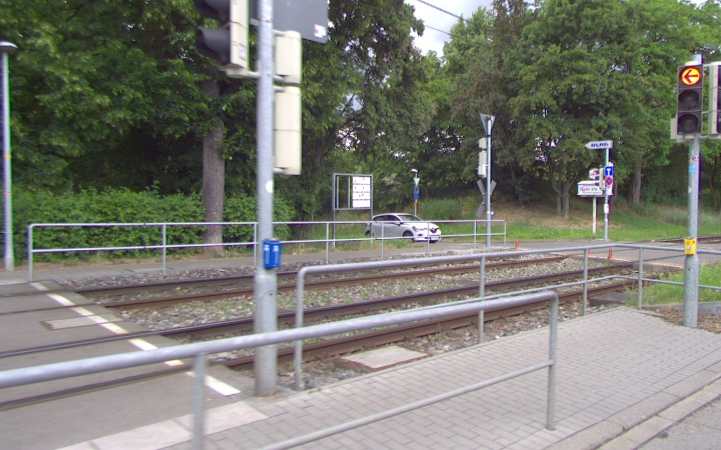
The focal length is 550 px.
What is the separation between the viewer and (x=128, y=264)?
11.4 meters

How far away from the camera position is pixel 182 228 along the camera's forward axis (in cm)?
1363

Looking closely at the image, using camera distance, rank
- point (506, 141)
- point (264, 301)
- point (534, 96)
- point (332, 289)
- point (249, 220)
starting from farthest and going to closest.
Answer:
point (506, 141) > point (534, 96) > point (249, 220) > point (332, 289) > point (264, 301)

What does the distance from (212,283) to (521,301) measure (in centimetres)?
560

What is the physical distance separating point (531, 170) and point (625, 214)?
21.8ft

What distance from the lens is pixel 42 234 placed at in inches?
460

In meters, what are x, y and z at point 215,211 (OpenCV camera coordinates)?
(-3.62, -0.35, 14.01)

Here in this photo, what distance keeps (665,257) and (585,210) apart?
71.8ft

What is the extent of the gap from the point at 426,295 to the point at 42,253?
809 cm

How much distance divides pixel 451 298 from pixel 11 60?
34.4ft

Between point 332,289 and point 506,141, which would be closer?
point 332,289

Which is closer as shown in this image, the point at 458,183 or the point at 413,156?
the point at 413,156

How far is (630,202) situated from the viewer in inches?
1529

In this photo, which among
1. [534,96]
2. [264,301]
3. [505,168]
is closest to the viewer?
[264,301]

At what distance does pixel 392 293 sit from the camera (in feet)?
31.1

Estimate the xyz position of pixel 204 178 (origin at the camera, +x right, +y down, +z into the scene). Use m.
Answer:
(-3.90, -1.14, 13.99)

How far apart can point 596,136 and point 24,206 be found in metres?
26.8

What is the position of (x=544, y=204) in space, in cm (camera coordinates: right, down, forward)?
(1244, -132, 3704)

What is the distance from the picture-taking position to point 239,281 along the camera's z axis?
10.7 metres

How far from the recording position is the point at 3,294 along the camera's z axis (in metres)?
8.28

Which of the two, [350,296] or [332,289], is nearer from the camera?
[350,296]

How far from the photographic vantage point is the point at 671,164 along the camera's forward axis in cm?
4074

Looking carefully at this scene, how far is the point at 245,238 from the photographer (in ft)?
48.7
